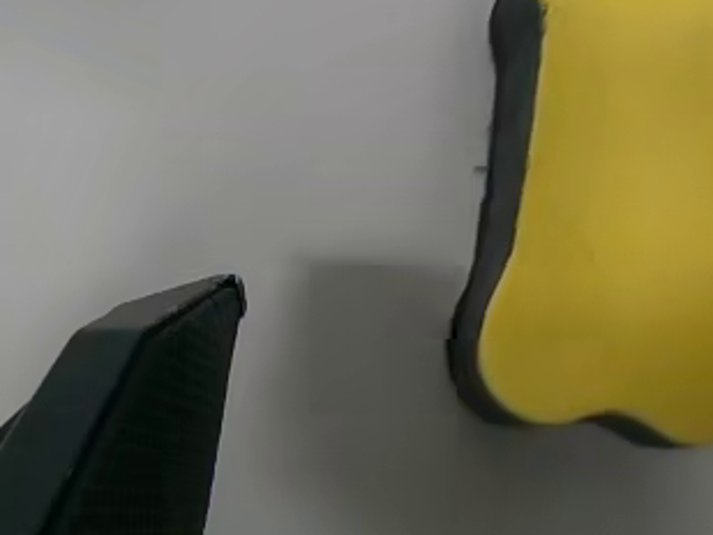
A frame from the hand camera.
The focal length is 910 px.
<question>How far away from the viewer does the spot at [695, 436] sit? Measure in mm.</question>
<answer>101 mm</answer>
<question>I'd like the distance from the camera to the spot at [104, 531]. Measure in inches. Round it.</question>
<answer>3 in</answer>
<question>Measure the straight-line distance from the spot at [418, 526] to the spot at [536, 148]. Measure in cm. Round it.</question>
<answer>5 cm</answer>
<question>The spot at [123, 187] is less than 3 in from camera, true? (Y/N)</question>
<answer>N</answer>
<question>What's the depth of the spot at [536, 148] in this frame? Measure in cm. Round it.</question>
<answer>10 cm</answer>
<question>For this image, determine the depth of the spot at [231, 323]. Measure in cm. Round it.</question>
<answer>10 cm</answer>
